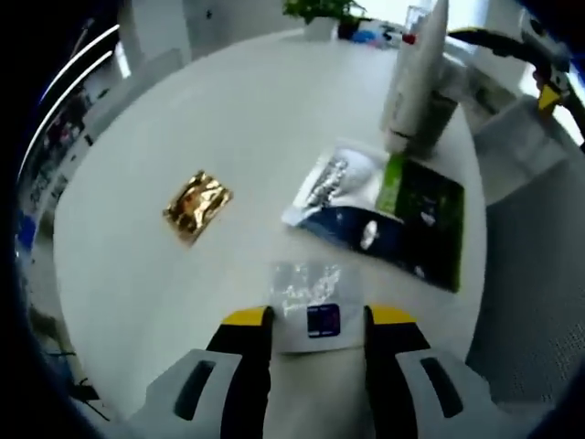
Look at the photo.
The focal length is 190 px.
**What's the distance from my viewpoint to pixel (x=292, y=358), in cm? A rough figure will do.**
11 cm

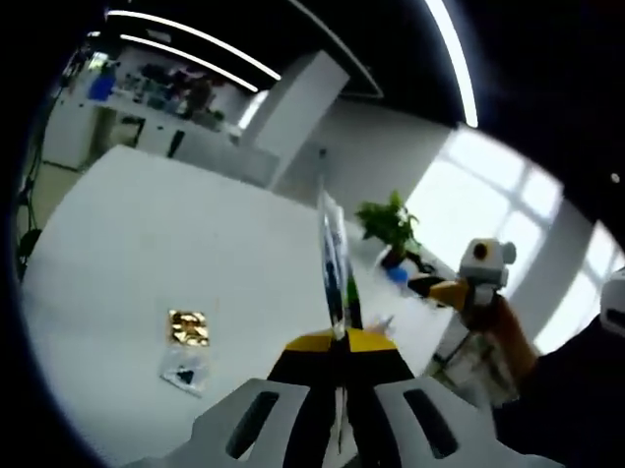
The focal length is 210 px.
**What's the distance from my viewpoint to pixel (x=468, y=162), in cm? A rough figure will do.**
195 cm

